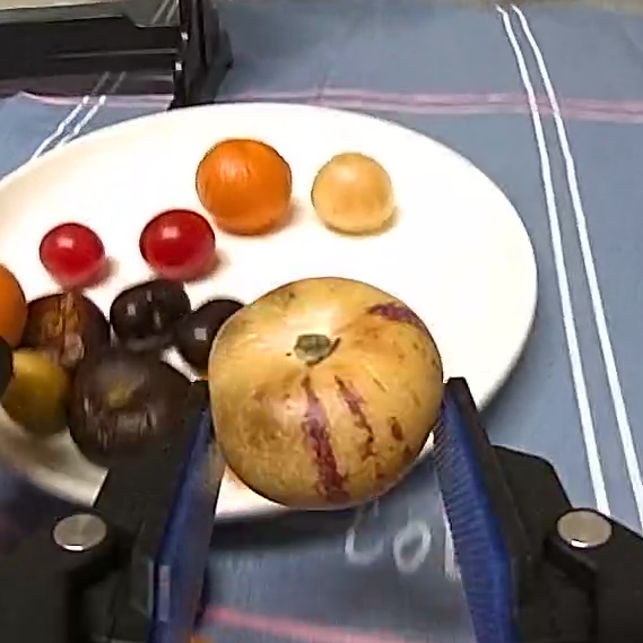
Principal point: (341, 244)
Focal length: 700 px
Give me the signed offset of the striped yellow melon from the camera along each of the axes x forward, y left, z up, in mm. 98, 1, -24
